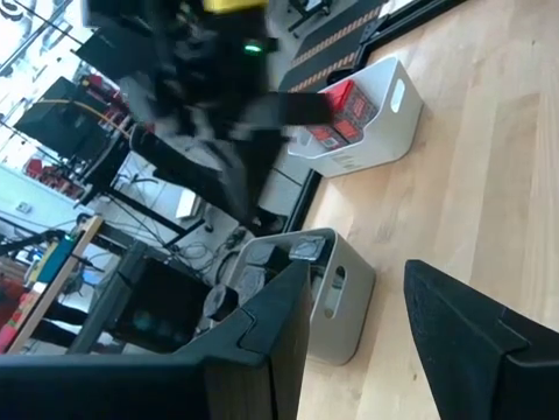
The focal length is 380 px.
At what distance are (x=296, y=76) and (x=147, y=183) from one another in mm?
1759

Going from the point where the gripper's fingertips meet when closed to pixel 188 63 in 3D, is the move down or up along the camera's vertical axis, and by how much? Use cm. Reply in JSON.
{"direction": "up", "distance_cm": 12.3}

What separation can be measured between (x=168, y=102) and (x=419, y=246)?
0.981 ft

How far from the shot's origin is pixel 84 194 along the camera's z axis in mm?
3235

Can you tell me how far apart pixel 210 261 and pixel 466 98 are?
2.58 metres

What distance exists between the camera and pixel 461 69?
528mm

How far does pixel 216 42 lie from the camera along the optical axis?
0.28 metres

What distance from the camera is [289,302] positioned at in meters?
0.08

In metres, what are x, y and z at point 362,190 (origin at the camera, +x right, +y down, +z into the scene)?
(0.124, -0.028, 0.552)

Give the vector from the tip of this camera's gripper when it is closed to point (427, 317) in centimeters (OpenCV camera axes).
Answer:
(1.2, 0.4, -2.5)

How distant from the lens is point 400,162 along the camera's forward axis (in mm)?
520

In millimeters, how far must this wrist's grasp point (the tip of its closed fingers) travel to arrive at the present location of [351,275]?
314

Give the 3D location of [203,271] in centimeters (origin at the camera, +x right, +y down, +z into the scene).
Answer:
(-56.2, 45.8, 289.0)

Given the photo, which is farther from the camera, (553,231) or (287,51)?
(287,51)

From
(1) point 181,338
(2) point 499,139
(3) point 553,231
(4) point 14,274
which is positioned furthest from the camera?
(4) point 14,274

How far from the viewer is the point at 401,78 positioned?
515mm

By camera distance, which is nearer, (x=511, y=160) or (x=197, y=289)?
(x=511, y=160)

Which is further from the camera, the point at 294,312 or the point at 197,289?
the point at 197,289

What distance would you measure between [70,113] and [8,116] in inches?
48.01

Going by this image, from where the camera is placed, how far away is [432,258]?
0.39m

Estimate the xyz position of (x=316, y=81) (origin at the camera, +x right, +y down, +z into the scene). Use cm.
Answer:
(31.7, -109.4, 320.0)

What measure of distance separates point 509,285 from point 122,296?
2.37m

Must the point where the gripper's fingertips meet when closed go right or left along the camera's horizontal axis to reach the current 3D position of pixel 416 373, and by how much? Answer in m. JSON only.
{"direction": "right", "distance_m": 0.106}

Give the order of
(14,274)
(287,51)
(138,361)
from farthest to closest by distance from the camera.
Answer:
(287,51) → (14,274) → (138,361)

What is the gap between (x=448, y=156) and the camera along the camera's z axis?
455 millimetres

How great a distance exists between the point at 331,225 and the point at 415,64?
0.32m

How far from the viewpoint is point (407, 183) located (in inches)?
19.16
